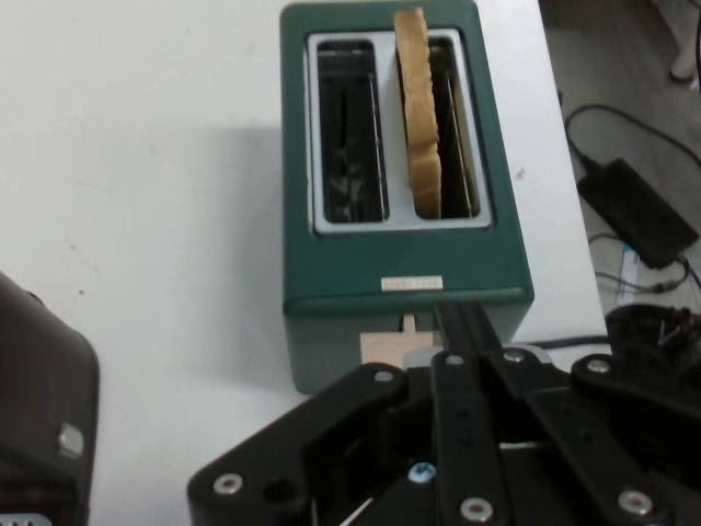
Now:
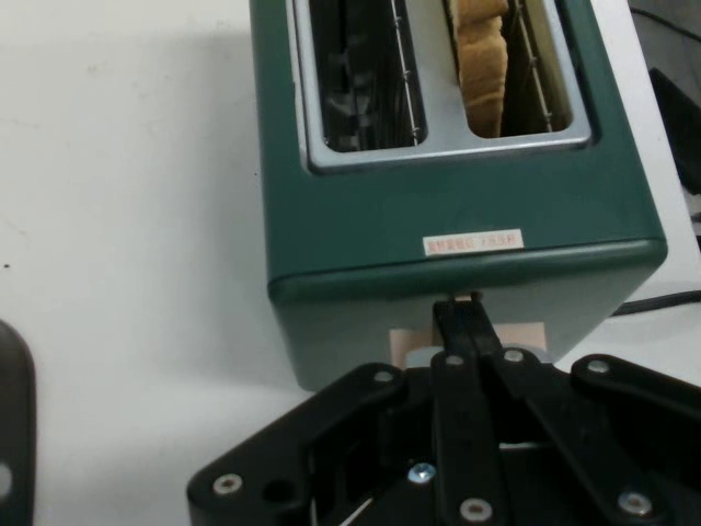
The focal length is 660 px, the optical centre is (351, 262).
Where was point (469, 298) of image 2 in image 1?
[409, 319]
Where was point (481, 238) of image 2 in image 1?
[417, 281]
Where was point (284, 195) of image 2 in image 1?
[297, 248]
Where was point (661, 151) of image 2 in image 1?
[578, 233]
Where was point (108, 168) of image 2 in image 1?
[162, 224]
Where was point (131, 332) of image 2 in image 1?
[173, 346]
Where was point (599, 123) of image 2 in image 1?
[497, 214]
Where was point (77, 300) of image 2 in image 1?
[134, 321]
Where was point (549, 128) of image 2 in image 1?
[470, 215]
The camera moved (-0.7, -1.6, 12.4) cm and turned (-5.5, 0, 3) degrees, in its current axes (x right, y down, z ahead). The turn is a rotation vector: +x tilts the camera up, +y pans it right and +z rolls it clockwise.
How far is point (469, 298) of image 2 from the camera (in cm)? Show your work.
In image 1: (409, 319)
Lens distortion: small
Corrected for the turn = (409, 319) rotated by (5.5, 0, -3) degrees = (410, 252)
Disparity in x = 410 - 469 = -59 px
Pixels from centre = 410 - 351 = 59 px
Depth = (focal length * move right - pixels from centre * move ahead) / disparity = (660 * (-0.7) - 59 * 12.4) / (-59) = (-462 - 731.6) / (-59) = -1193.6 / (-59) = 20.2 cm
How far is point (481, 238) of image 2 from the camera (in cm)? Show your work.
In image 1: (417, 281)
Lens distortion: small
Corrected for the turn = (417, 281) rotated by (5.5, 0, -3) degrees = (416, 214)
Disparity in x = 416 - 481 = -65 px
Pixels from centre = 416 - 351 = 65 px
Depth = (focal length * move right - pixels from centre * move ahead) / disparity = (660 * (-0.7) - 65 * 12.4) / (-65) = (-462 - 806) / (-65) = -1268 / (-65) = 19.5 cm
